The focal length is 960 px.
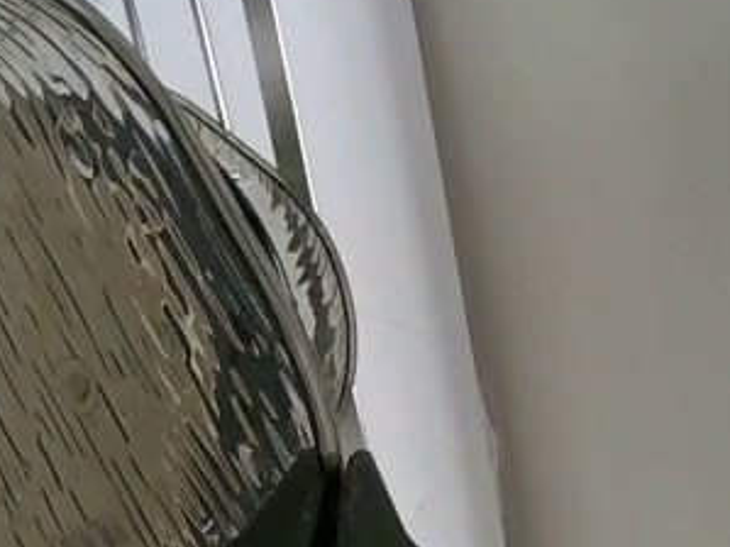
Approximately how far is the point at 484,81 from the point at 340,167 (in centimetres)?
9.7

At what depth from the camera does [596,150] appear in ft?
1.58

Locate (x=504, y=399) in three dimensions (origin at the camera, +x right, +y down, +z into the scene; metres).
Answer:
(0.081, 0.074, 0.554)

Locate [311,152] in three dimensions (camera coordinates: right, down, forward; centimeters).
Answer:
(-2.6, -5.7, 46.9)

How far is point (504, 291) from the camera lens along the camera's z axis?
53.8 cm

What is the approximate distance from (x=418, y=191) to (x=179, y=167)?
0.38 metres

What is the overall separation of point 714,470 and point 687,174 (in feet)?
0.49

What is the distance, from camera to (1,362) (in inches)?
7.04

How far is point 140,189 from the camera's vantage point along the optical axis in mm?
159

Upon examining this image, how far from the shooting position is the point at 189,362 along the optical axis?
0.521 feet

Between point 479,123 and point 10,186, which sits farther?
point 479,123

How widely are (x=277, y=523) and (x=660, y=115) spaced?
39.3 centimetres

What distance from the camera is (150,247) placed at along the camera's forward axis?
15.9 centimetres

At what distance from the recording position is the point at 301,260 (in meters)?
0.19

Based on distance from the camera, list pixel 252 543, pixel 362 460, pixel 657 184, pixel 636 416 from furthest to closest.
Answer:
pixel 636 416 > pixel 657 184 > pixel 362 460 > pixel 252 543

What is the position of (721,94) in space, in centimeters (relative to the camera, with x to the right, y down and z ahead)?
(16.0, -8.0, 43.6)

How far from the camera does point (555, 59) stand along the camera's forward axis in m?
0.49

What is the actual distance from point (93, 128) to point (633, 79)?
0.35 meters

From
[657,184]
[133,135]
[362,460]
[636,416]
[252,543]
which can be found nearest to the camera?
[252,543]

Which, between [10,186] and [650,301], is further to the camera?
[650,301]

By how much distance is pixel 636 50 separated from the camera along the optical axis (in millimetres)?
459

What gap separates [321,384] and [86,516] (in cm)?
5.8

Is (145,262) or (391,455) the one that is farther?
(391,455)
